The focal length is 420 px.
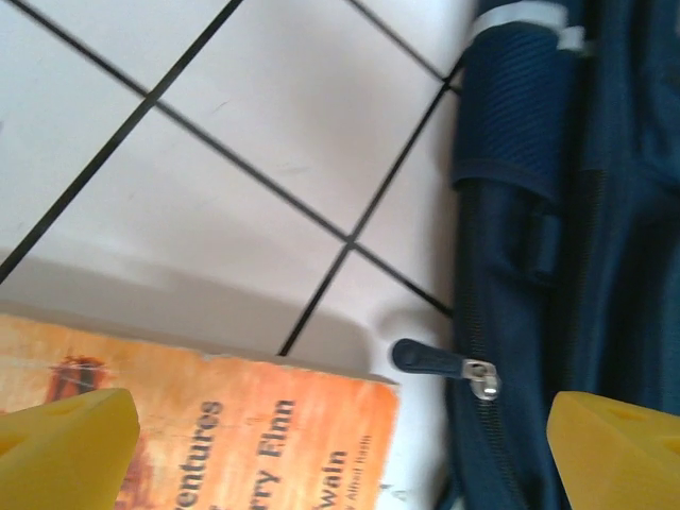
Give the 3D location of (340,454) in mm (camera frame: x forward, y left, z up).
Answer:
(150, -1, -71)

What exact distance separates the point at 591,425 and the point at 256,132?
0.154 meters

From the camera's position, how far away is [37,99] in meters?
0.151

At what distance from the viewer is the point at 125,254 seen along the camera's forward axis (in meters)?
0.156

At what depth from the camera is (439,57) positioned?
0.702 feet

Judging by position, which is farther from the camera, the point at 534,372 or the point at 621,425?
the point at 534,372

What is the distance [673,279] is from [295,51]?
0.598ft

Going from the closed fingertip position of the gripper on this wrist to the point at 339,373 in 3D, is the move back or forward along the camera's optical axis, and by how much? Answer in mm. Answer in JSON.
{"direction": "forward", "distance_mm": 63}

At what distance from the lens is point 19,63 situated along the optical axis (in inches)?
5.91

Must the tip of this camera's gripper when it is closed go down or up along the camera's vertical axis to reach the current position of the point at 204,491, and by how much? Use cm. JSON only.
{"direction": "down", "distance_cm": 4.2}

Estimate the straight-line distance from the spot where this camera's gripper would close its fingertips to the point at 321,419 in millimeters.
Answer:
60

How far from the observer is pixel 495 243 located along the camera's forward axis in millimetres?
181

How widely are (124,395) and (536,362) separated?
0.150 m

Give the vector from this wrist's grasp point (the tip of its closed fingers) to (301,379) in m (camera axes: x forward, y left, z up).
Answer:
(0.053, 0.014, -0.009)

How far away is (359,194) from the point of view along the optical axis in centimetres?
19.1

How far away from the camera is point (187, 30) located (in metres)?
0.172

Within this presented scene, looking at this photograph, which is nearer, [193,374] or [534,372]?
[193,374]

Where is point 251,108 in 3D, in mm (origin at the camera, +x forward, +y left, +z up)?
(178, 37, 63)

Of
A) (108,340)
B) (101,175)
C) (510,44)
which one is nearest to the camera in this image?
(108,340)

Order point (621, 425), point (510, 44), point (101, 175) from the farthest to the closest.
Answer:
point (510, 44), point (101, 175), point (621, 425)

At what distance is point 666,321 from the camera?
161mm

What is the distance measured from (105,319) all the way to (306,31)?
0.149 m

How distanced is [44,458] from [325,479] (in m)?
0.103

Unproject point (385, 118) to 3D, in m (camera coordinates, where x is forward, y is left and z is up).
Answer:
(0.200, -0.022, 0.066)

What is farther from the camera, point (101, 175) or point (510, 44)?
point (510, 44)

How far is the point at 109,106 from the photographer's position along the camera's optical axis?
0.159m

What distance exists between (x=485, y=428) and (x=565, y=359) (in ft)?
0.141
